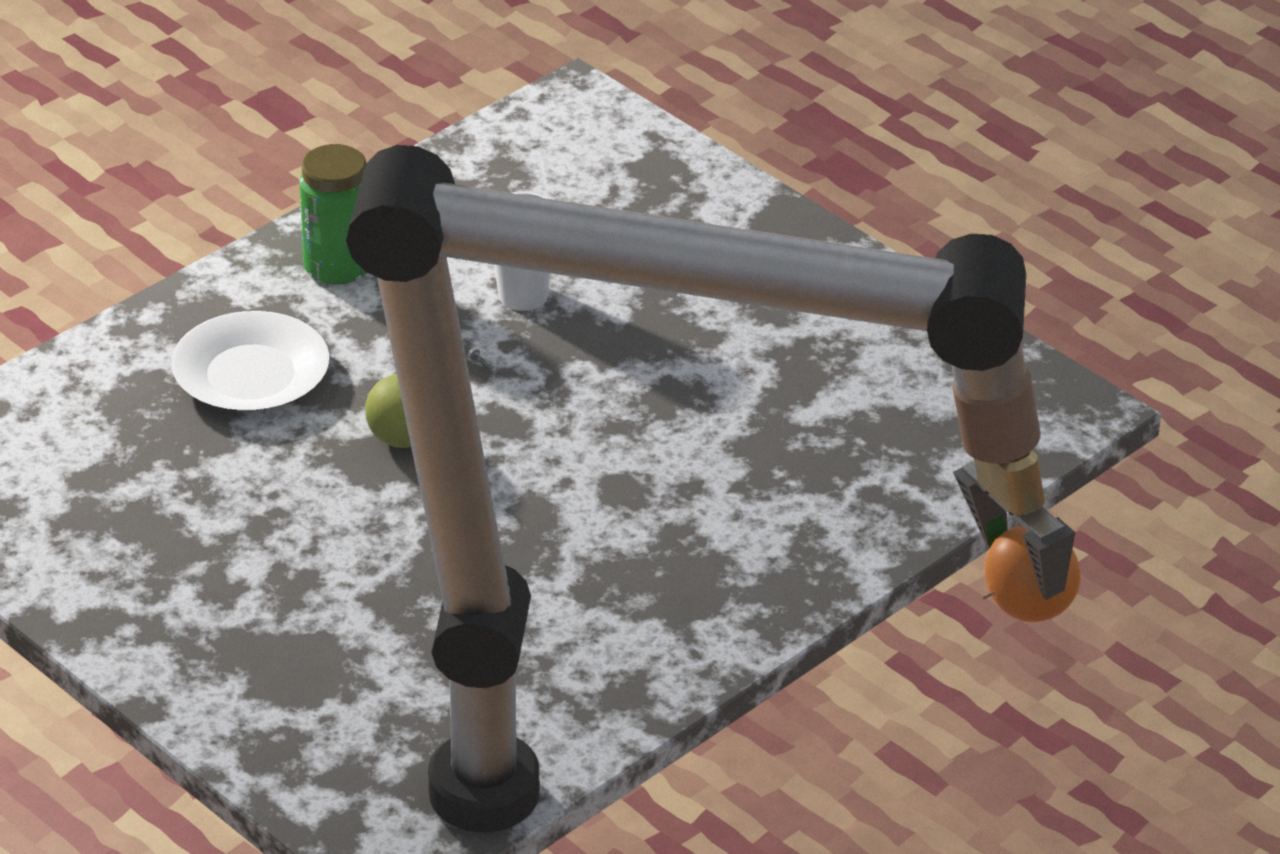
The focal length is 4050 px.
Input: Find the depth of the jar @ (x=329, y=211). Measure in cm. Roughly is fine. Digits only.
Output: 375
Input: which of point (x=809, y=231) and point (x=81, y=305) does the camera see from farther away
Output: point (x=81, y=305)
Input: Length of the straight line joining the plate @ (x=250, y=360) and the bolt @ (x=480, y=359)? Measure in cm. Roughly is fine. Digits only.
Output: 21
